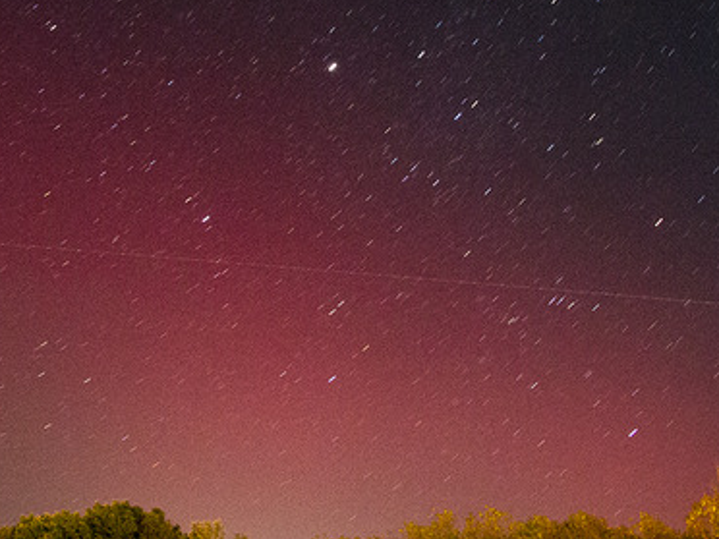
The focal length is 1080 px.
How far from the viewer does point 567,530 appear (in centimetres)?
6595

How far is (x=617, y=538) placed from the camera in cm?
6282

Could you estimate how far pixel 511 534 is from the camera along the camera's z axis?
218 ft

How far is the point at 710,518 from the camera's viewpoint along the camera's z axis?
53.0m

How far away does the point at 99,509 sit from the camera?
2514 inches
